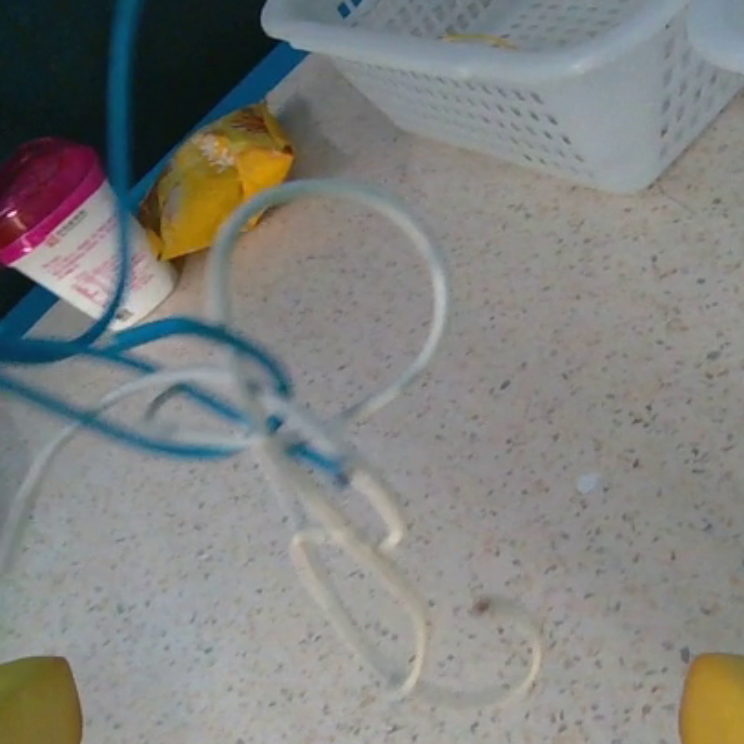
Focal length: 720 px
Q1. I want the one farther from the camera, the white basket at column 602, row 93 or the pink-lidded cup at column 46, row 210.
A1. pink-lidded cup

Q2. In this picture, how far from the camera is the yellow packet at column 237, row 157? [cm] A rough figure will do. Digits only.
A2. 46

